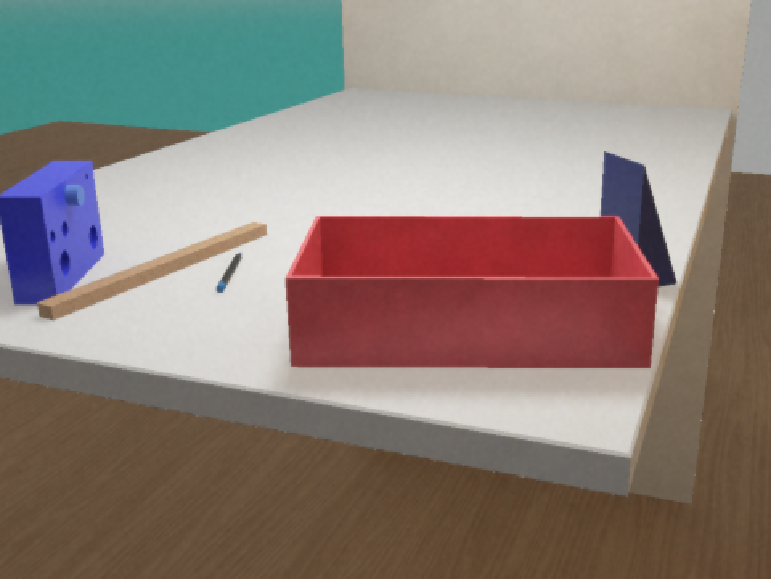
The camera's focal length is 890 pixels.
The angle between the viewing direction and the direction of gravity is 69°.
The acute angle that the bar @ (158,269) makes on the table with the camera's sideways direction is 57°.
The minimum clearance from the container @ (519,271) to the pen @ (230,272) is 81mm.
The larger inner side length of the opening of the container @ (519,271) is 249mm.
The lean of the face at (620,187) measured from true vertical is 0°.
